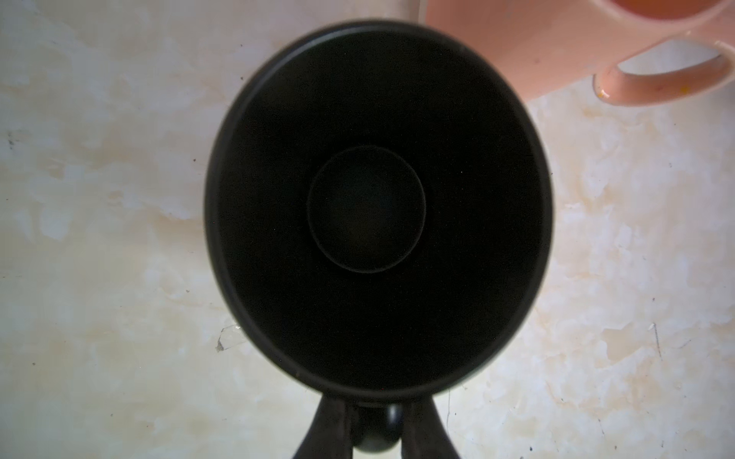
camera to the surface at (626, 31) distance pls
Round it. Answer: Roughly 3 in
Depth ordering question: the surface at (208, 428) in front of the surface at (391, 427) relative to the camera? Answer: No
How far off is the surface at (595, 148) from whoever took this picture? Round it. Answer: Roughly 7 in
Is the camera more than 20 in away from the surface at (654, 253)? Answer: No
